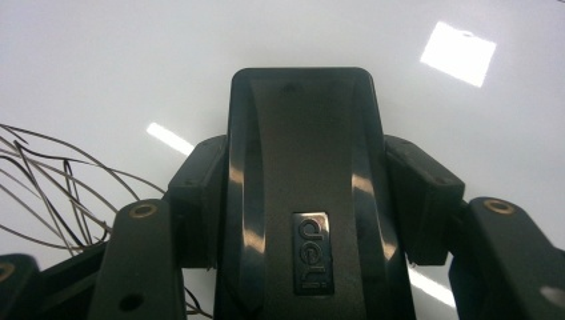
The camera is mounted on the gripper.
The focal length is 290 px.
Is the point at (97, 83) more than 30 centimetres from where the picture was taken? No
From where the camera is, is the point at (112, 74) the more distant one compared to the point at (236, 295)? Yes
Checking: how far is the point at (56, 304) from the point at (97, 83)? Round it. Say it as you would aloud. Twelve centimetres
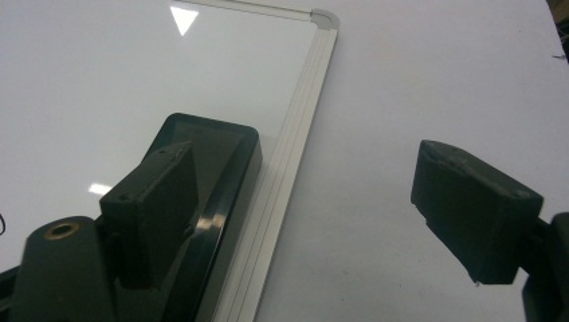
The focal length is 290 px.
Is the point at (246, 232) more than 30 centimetres from where the picture was taken? No
From where the camera is, is the point at (301, 150) the more distant one compared to the point at (529, 247)? Yes
Checking: how far is the point at (529, 247) from the point at (387, 270)? Round it. Say it as you would aloud. Nine centimetres
